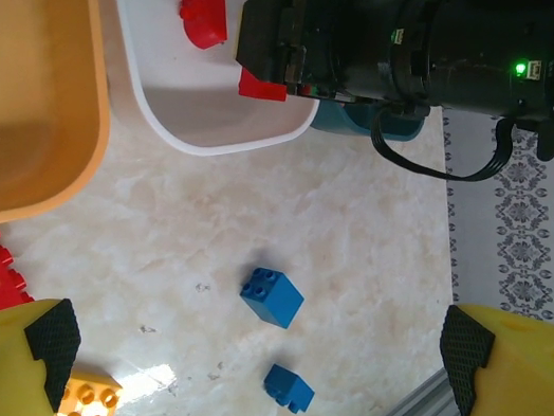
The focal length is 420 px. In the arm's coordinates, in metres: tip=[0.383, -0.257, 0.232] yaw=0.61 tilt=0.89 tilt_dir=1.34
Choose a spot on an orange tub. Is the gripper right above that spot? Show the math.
Orange tub: at (31, 72)
Going straight down, the gripper lands at: (20, 247)
Offset right in the image ≈ -0.001 m
Offset up in the image ≈ 0.107 m
Image right, in the arm's axes = (cos(yaw), sin(yaw)) = (cos(0.61), sin(0.61)) = (0.820, 0.573)
Image up, in the arm's axes = (-sin(yaw), cos(yaw)) = (-0.573, 0.820)
Move = offset right × image right + offset up × image up = -0.001 × (0.820, 0.573) + 0.107 × (-0.573, 0.820) = (-0.062, 0.087) m
Goal = tip + move = (0.383, -0.257) + (-0.062, 0.087) = (0.321, -0.170) m
Distance to move = √((-0.062)² + 0.087²) = 0.107 m
Lined up (within 0.02 m)? 0.107 ≥ 0.02, so no
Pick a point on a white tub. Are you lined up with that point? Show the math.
White tub: at (189, 104)
Going straight down, the gripper lands at: (20, 247)
Offset right in the image ≈ 0.113 m
Offset up in the image ≈ 0.106 m
Image right, in the arm's axes = (cos(yaw), sin(yaw)) = (cos(0.61), sin(0.61)) = (0.820, 0.573)
Image up, in the arm's axes = (-sin(yaw), cos(yaw)) = (-0.573, 0.820)
Move = offset right × image right + offset up × image up = 0.113 × (0.820, 0.573) + 0.106 × (-0.573, 0.820) = (0.032, 0.152) m
Goal = tip + move = (0.383, -0.257) + (0.032, 0.152) = (0.415, -0.105) m
Distance to move = √(0.032² + 0.152²) = 0.155 m
Lined up (within 0.02 m)? 0.155 ≥ 0.02, so no
